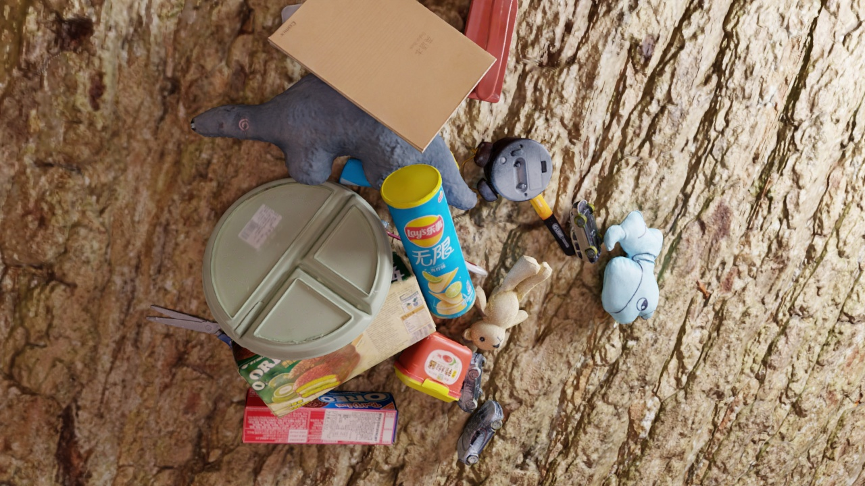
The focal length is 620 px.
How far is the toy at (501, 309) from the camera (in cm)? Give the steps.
Opposite edges: (529, 256), (478, 349)
True size ~ 14.8 cm
Apparent size = sqrt((529 - 478)**2 + (349 - 256)**2) = 106 px
Depth = focal length * true size / apparent size = 620 * 14.8 / 106 = 86.6 cm
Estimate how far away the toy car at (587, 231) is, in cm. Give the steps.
Opposite edges: (575, 202), (593, 263)
True size ~ 8.9 cm
Apparent size = sqrt((593 - 575)**2 + (263 - 202)**2) = 64 px
Depth = focal length * true size / apparent size = 620 * 8.9 / 64 = 86.2 cm
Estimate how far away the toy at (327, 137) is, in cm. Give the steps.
Opposite edges: (191, 122), (475, 203)
True size ~ 35.3 cm
Apparent size = sqrt((475 - 191)**2 + (203 - 122)**2) = 295 px
Depth = focal length * true size / apparent size = 620 * 35.3 / 295 = 74.2 cm
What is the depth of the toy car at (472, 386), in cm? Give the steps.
Opposite edges: (482, 354), (465, 411)
True size ~ 8.7 cm
Apparent size = sqrt((482 - 465)**2 + (411 - 354)**2) = 59 px
Depth = focal length * true size / apparent size = 620 * 8.7 / 59 = 91.4 cm
